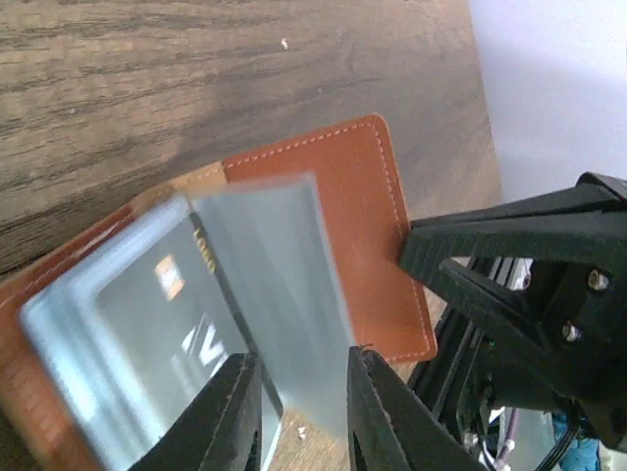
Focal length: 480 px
Does the extended centerline of the gripper come within 0.5 in of the card holder at (349, 154)? True or false? False.
If the gripper moves 1.4 in in the direction it points, is it still short of the card holder at (349, 154), or not? True or false? True.
